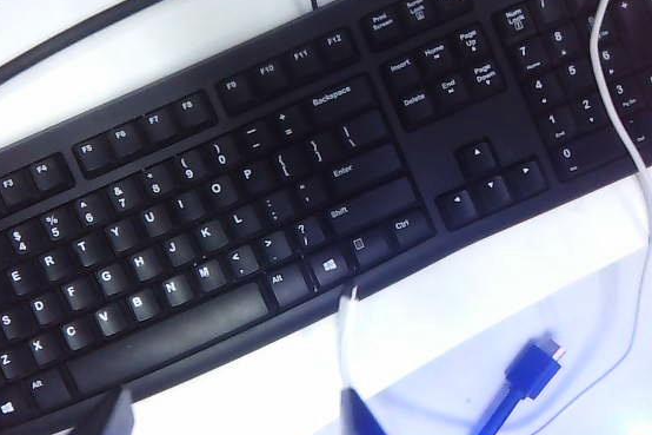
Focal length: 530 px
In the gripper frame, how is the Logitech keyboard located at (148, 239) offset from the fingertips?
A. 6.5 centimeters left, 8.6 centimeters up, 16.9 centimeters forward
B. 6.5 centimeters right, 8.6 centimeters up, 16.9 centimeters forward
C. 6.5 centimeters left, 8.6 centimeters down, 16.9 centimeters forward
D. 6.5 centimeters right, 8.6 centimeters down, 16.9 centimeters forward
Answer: C
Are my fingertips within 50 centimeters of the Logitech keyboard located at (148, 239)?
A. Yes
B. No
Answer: A
